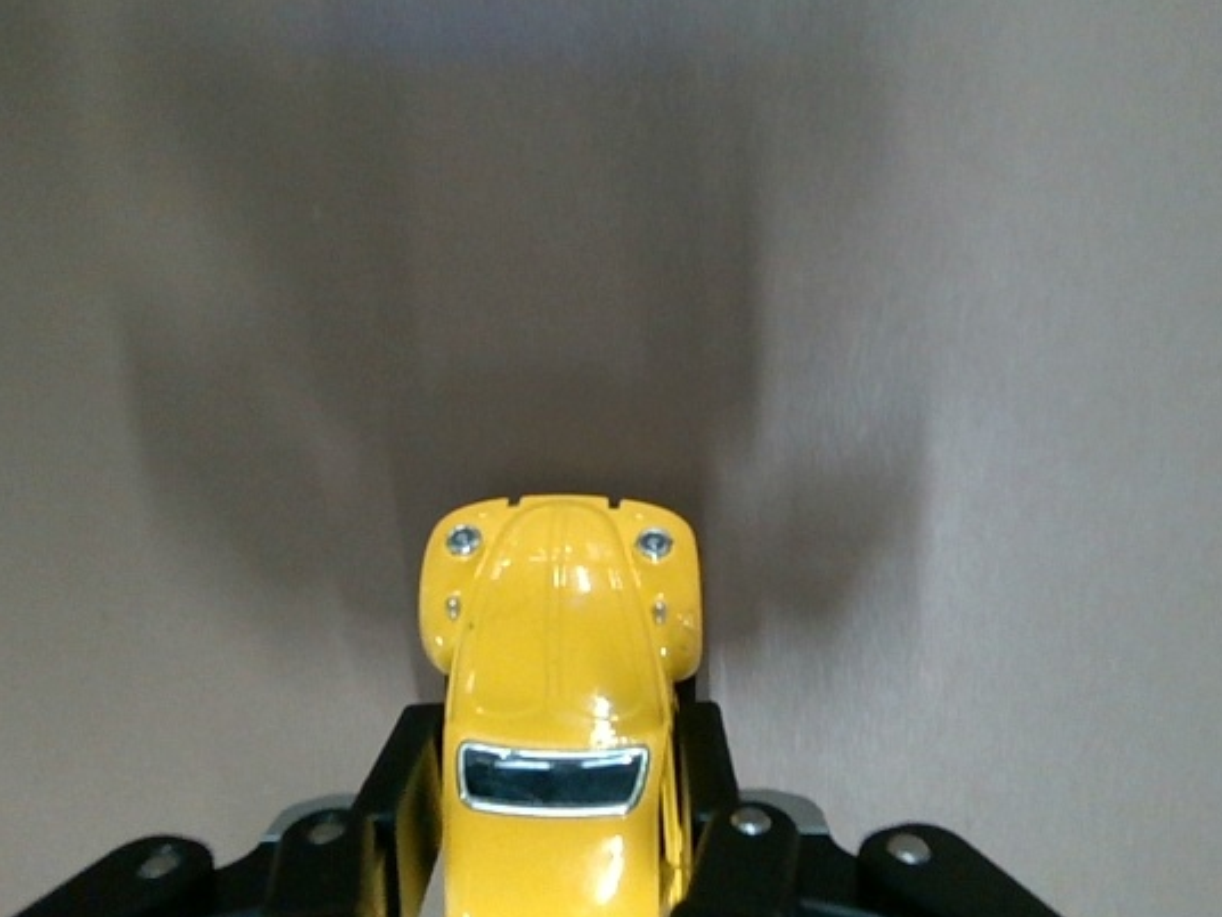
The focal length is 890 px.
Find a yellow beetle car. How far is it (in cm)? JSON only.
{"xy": [557, 601], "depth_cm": 13.3}
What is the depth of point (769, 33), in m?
0.137
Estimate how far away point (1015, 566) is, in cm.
15.0
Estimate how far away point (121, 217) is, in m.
0.153
